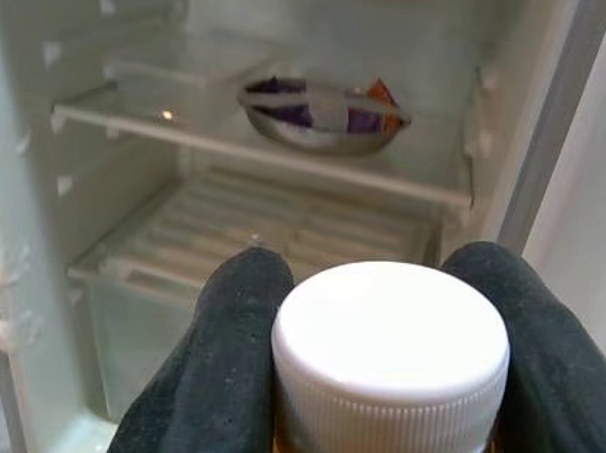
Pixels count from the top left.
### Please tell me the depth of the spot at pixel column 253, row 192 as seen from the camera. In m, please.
0.782 m

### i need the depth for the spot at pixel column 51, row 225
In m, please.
0.580 m

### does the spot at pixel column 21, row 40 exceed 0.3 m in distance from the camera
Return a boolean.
true

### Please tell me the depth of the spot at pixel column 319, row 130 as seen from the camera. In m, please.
0.507 m

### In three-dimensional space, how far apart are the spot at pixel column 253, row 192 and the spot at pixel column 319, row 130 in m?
0.287 m

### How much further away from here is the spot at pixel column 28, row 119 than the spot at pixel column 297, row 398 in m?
0.452 m

